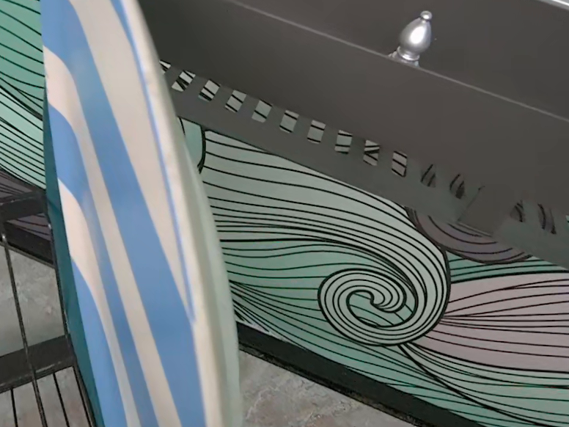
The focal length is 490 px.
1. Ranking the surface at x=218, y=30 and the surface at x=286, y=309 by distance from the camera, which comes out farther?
surface at x=286, y=309
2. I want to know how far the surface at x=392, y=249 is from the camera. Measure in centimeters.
46.9
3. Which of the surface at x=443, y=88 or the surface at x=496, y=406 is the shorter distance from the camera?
surface at x=443, y=88
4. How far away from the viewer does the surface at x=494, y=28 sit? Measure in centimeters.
28.9
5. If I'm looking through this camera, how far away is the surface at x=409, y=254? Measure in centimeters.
47.0
